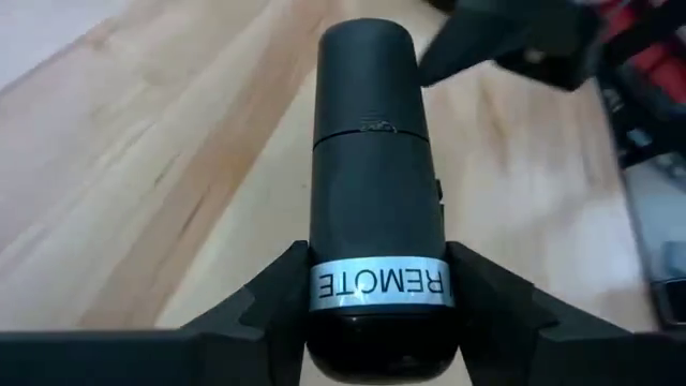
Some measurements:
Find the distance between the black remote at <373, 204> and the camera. About 9.0 cm
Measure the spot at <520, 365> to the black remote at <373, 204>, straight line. About 4.7 cm
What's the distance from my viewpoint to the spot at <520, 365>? About 6.3 cm
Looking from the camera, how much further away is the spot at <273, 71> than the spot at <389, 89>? About 9.0 cm
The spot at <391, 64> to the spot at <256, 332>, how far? About 9.5 cm
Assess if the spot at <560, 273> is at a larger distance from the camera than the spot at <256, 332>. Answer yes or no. Yes
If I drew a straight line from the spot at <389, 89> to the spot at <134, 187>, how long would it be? About 10.5 cm
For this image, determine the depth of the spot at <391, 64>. About 11.8 cm
